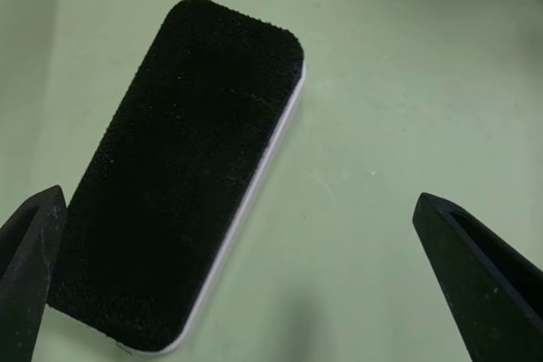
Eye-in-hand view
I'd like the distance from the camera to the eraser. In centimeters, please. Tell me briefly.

The eraser sits about 16.8 cm away.

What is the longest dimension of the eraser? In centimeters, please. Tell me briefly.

I'd guess 12.7 cm.

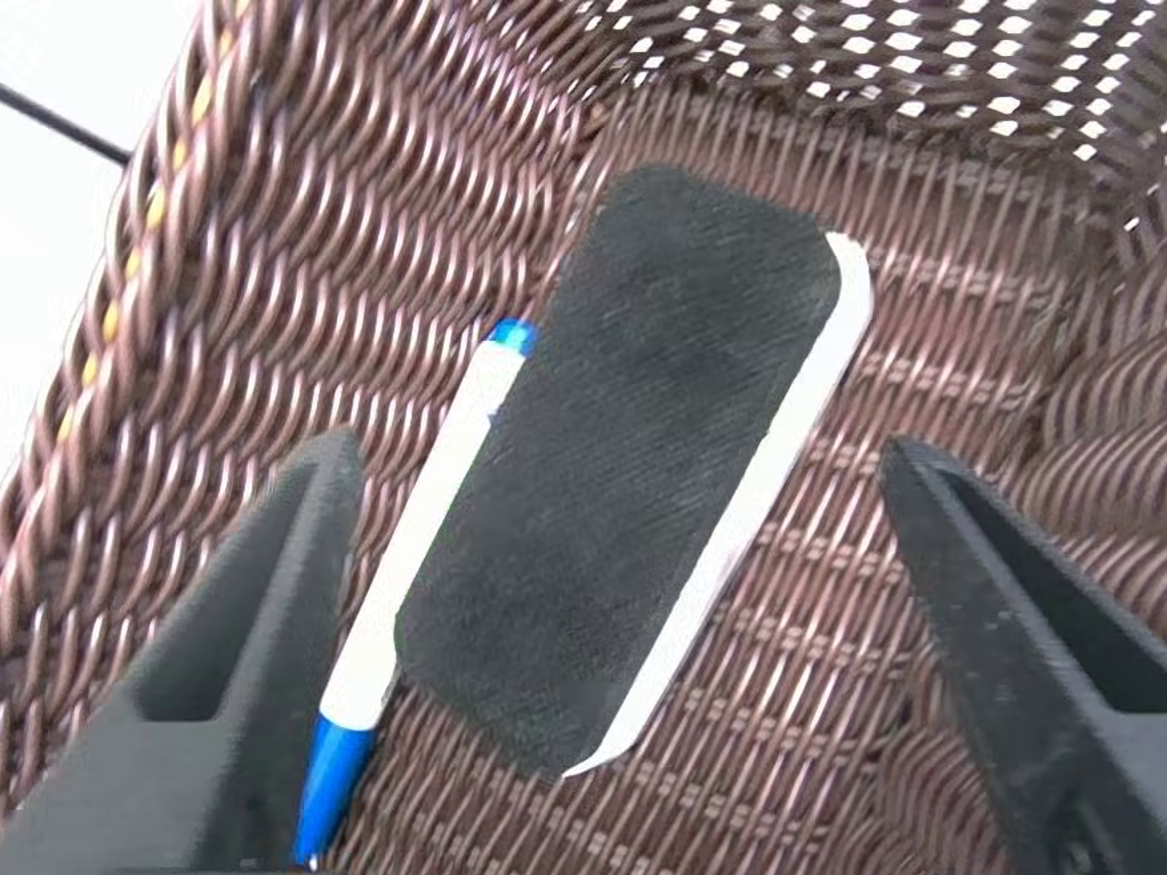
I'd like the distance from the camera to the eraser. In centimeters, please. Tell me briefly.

The eraser sits about 17.5 cm away.

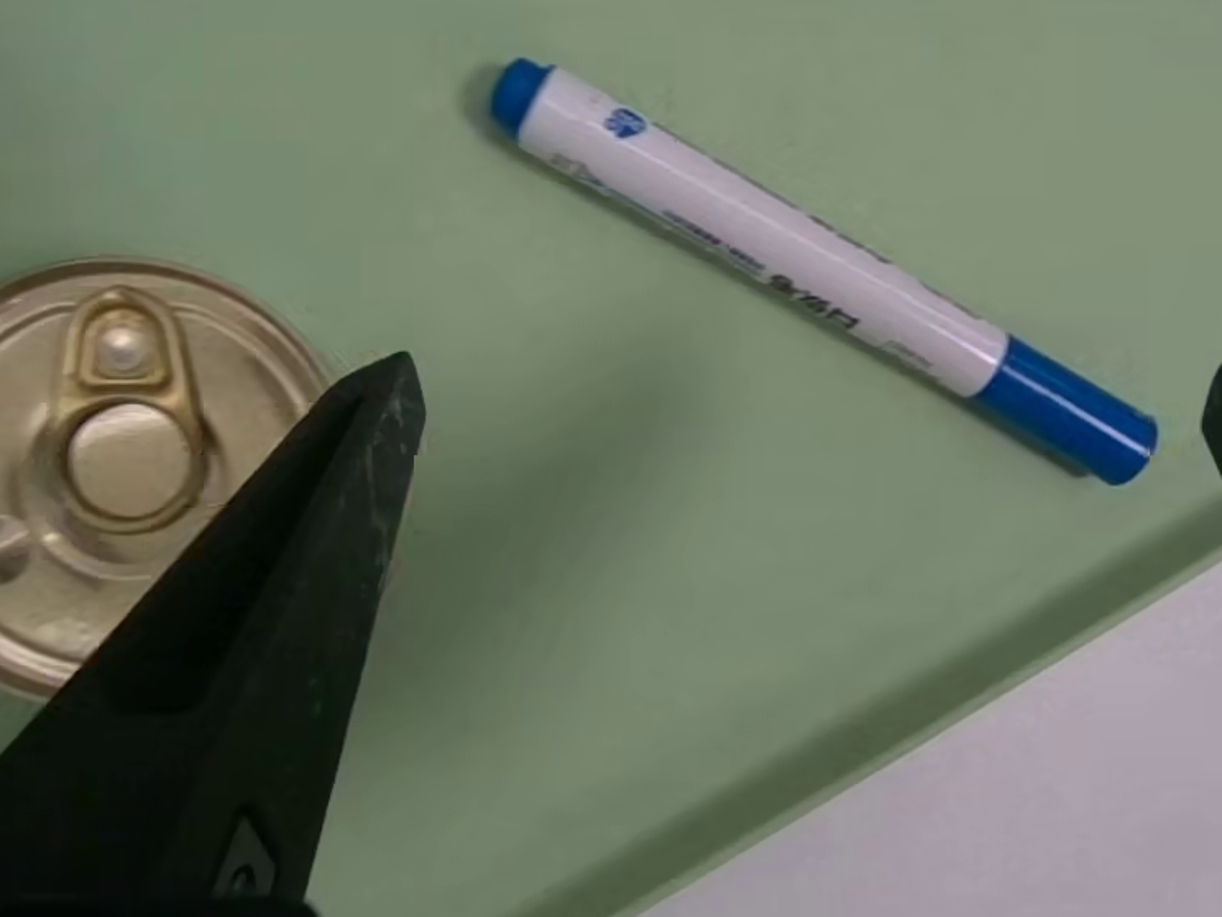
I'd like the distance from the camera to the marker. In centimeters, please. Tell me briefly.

The marker sits about 19.7 cm away.

